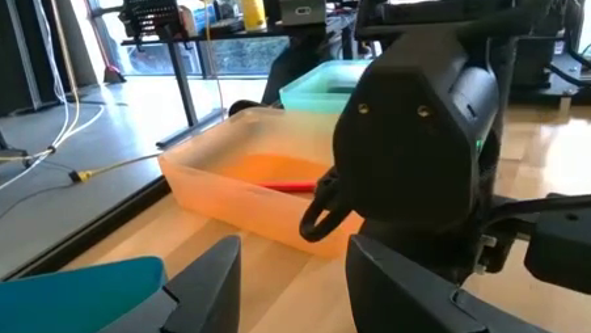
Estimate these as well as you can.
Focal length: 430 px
Q1. I need the depth offset of the spot at pixel (121, 96) relative to the spot at pixel (313, 258), please. Answer in cm. Round it. Just the number.
A1. 431

Q2. Determine the additional camera distance of the spot at pixel (25, 130) over the spot at pixel (286, 121). Answer in cm. Round it. Just the number.
A2. 337

Q3. depth check: the spot at pixel (522, 289) beyond the spot at pixel (590, 105)?
A3. nope

